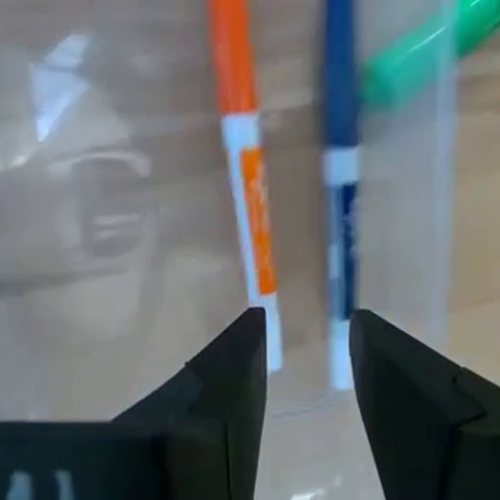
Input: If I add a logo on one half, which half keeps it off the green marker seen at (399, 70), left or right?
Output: left
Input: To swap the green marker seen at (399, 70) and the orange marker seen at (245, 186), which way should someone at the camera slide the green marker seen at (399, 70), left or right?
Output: left
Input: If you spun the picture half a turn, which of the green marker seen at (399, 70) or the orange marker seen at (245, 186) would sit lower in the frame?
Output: the green marker
